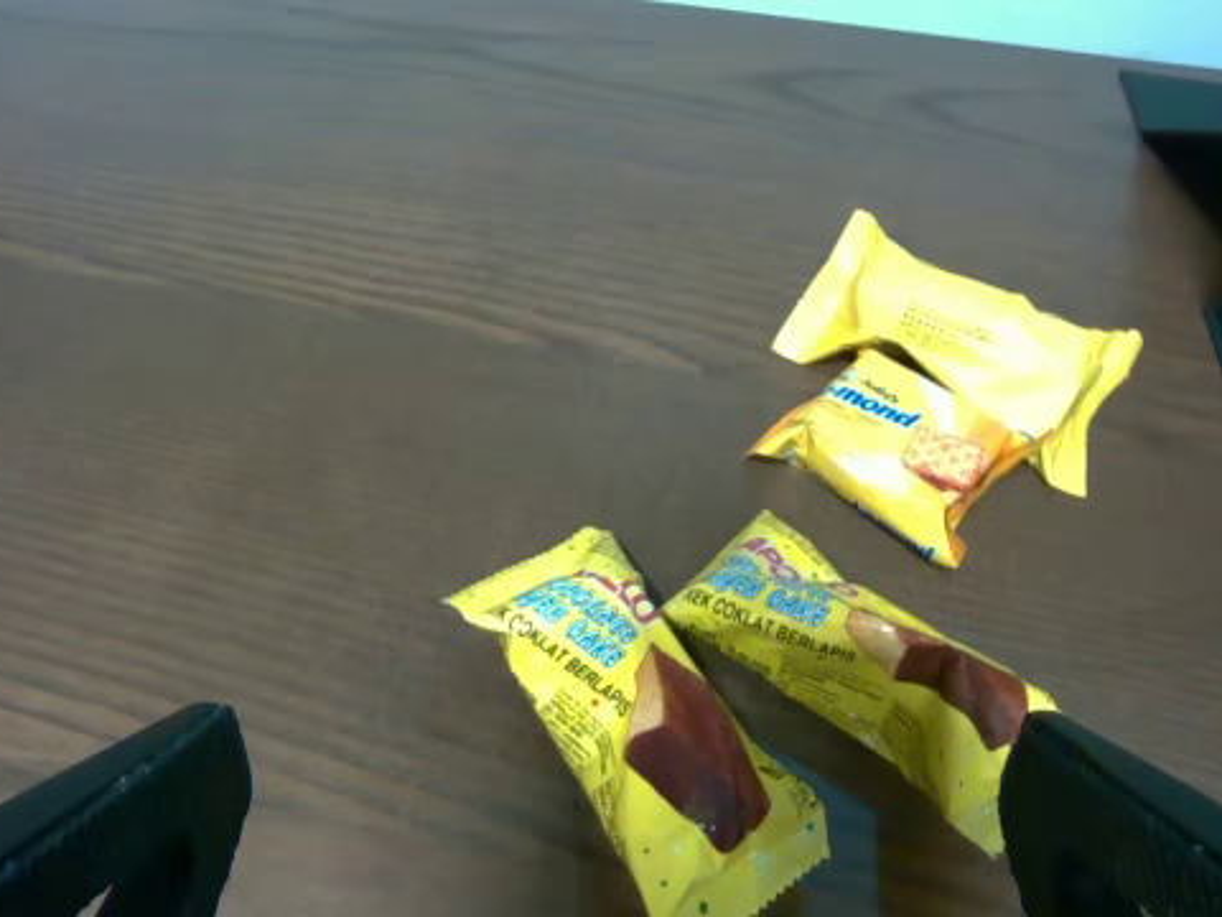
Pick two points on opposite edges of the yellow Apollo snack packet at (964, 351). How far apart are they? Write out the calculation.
Actual size ≈ 10.9 cm
Edges: (810, 284), (1095, 409)
Apparent size = √((1095 - 810)² + (409 - 284)²) = 311 px
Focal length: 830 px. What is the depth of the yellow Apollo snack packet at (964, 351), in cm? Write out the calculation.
Distance = focal length × actual size / apparent size = 830 × 10.9 / 311 = 29.1 cm
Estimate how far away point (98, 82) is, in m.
0.452
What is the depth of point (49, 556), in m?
0.252
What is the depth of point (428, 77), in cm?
46.6
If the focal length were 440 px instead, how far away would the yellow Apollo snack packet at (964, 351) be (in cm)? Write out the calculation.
Distance = focal length × actual size / apparent size = 440 × 10.9 / 311 = 15.4 cm
